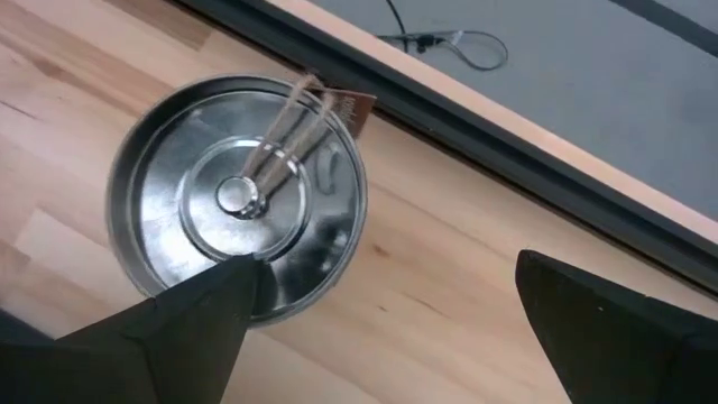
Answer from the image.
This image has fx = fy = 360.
I want to know how far the spot at (567, 269) is from the spot at (117, 200). Answer in cm. Answer in JSON. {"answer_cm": 13}
Give the 3D distance separating the silvery metal holder at (239, 202) and the spot at (665, 321). Answer in cm. Answer in JSON. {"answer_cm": 10}
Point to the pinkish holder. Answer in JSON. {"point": null}
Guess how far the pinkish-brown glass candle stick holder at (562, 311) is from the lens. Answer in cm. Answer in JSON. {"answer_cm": null}
